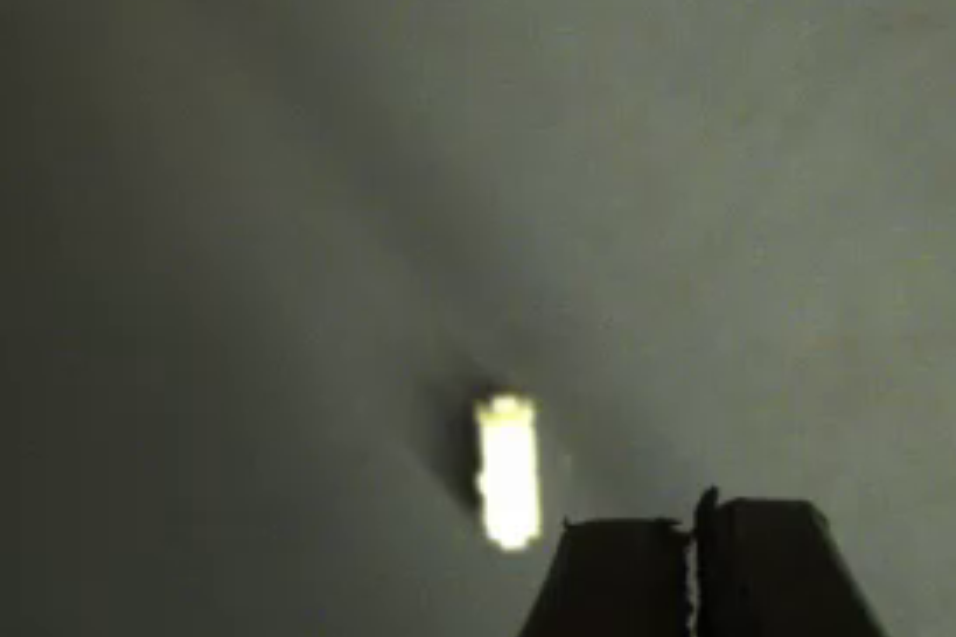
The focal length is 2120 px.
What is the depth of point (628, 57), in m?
0.366
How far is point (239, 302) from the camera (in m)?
0.362
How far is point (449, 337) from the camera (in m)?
0.369
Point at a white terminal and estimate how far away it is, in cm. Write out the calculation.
Pixel: (509, 488)
Edges: (502, 393), (513, 550)
Apparent span = √((513 - 502)² + (550 - 393)²) = 157 px
Physical span ≈ 2.7 cm
Depth = focal length · physical span / apparent span = 2120 · 2.7 / 157 = 36.5 cm
